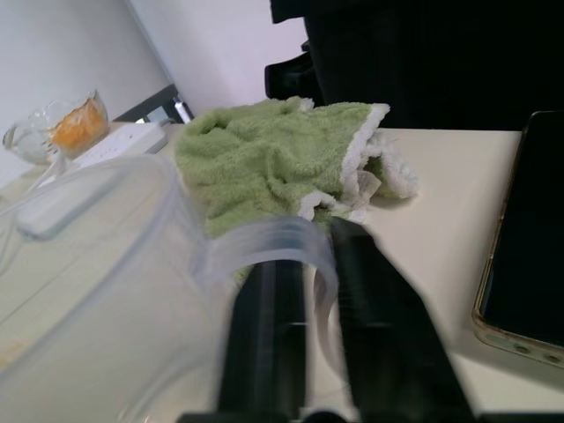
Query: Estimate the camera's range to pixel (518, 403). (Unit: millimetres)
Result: 116 millimetres
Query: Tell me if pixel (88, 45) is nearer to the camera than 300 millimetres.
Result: No
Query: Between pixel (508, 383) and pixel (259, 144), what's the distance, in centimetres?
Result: 18.6 centimetres
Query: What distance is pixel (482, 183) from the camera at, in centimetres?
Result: 19.6 centimetres
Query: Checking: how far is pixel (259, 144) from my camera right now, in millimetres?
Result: 241 millimetres
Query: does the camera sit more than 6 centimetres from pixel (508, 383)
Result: Yes
